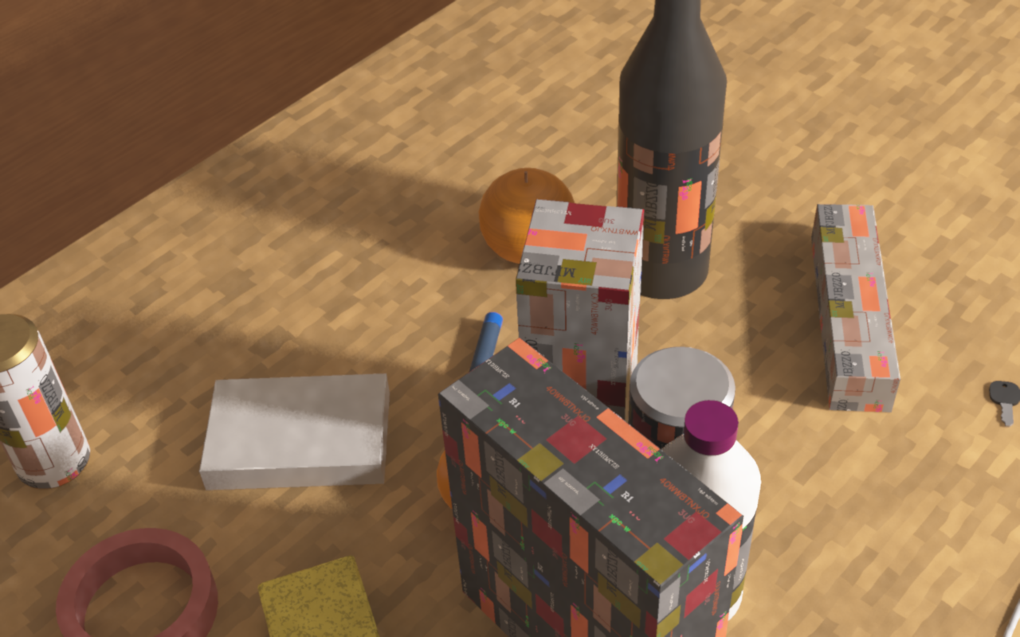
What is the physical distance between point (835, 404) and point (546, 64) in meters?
0.478

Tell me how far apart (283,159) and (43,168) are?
1.268 metres

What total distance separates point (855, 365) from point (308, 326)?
16.47 inches

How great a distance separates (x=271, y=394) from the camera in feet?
3.172

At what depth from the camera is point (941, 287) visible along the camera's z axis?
1.046 metres

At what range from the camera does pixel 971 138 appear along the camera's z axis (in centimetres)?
116.8

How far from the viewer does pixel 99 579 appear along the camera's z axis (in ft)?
2.902

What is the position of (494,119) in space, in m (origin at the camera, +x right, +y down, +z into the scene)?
(-0.014, -0.182, 1.214)

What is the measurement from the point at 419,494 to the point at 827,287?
344mm

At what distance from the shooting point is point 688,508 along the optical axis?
666mm

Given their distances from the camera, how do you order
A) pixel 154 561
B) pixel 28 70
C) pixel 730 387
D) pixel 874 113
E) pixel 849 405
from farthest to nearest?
pixel 28 70, pixel 874 113, pixel 849 405, pixel 154 561, pixel 730 387

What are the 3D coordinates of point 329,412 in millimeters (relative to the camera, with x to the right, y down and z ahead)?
(-130, 67, 953)

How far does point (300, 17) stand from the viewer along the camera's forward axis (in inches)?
101.47

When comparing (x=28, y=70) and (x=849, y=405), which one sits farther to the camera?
(x=28, y=70)

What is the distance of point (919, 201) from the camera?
1.116 m

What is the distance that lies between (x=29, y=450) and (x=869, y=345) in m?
0.596

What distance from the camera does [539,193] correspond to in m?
1.035

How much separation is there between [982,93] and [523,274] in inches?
24.30

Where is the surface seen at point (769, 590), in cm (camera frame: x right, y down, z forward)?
(17.0, 17.8, 86.6)

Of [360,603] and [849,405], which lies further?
[849,405]

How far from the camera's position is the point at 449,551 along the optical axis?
897 millimetres

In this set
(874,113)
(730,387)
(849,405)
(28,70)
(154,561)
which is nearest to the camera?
(730,387)
